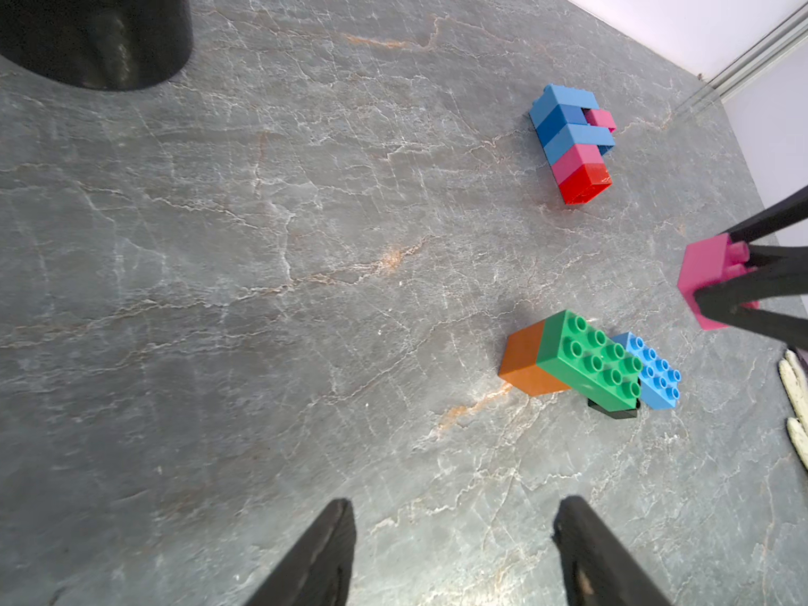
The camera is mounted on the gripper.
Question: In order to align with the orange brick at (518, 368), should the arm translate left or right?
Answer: right

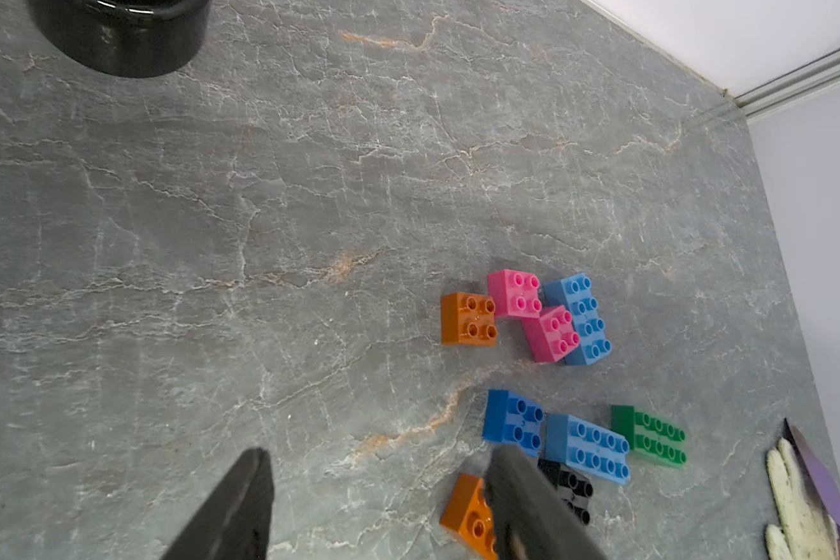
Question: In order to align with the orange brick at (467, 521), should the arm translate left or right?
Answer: right

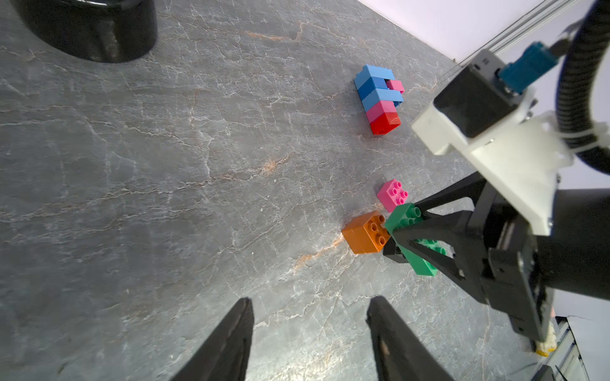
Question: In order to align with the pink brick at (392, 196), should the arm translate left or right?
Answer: right

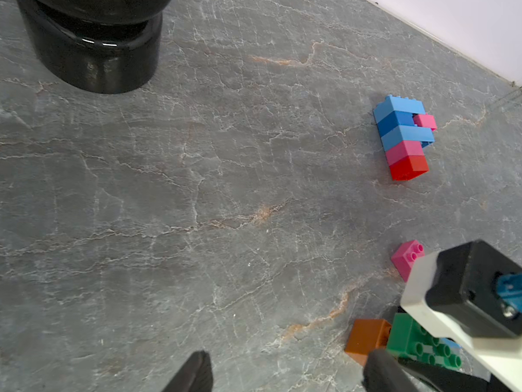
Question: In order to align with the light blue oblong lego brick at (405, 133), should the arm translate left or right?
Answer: right

